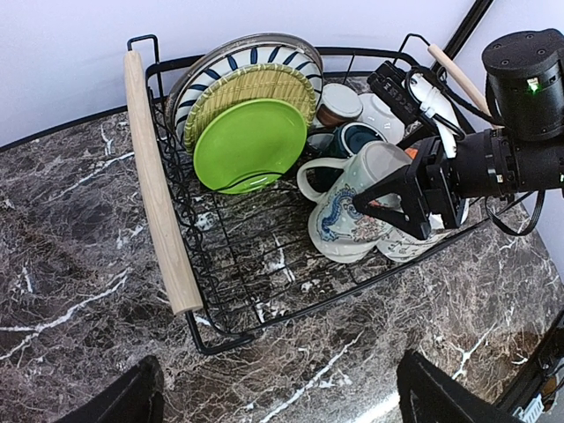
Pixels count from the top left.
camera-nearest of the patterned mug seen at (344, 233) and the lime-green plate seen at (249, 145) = The patterned mug
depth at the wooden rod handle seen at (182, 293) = 157 millimetres
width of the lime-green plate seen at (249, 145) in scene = 149 millimetres
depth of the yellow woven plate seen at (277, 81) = 337 millimetres
